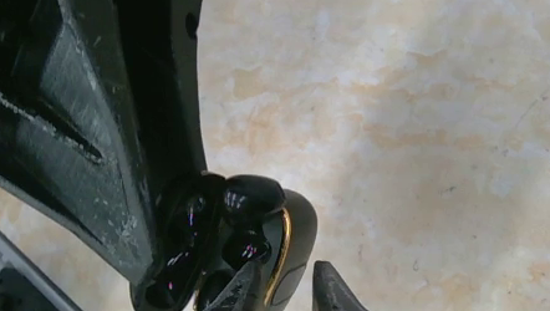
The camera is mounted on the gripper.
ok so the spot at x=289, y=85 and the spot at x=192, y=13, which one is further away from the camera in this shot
the spot at x=289, y=85

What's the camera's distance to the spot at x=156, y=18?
18.2 cm

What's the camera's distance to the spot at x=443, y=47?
36.1 cm

